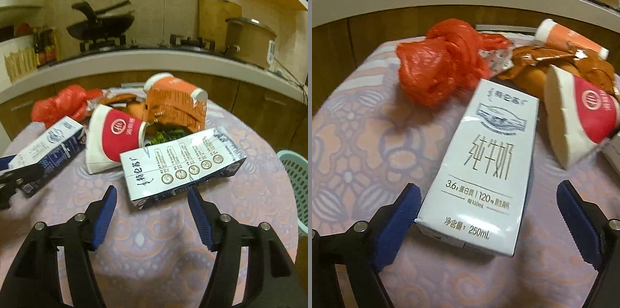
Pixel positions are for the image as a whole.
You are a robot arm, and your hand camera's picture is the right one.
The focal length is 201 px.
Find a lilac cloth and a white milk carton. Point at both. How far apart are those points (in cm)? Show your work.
Lilac cloth: at (336, 151), depth ≈ 13.4 cm
White milk carton: at (486, 158), depth ≈ 11.9 cm
Difference across the image ≈ 12.9 cm
Depth difference = 13.4 − 11.9 = 1.5 cm
Total distance = √(difference across the image² + depth difference²) = √(12.9² + 1.5²) = 13.0 cm
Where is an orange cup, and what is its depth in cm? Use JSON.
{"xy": [568, 38], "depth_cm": 27.3}
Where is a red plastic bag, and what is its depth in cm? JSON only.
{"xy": [437, 69], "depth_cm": 14.0}
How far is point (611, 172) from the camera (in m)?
0.179
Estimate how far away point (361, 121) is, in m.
0.159
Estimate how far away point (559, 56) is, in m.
0.206
